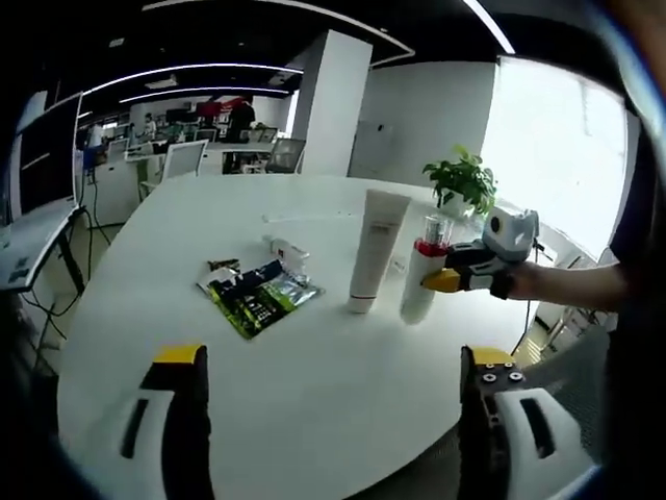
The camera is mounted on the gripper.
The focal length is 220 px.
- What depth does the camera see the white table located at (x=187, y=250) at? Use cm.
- The z-distance from the camera to the white table located at (x=187, y=250) is 38.2 centimeters.
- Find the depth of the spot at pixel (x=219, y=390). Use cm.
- From the lens, the spot at pixel (x=219, y=390) is about 17.9 centimeters away.
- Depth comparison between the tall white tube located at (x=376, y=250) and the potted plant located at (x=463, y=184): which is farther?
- Given the tall white tube located at (x=376, y=250) and the potted plant located at (x=463, y=184), the farther one from the lens is the potted plant.
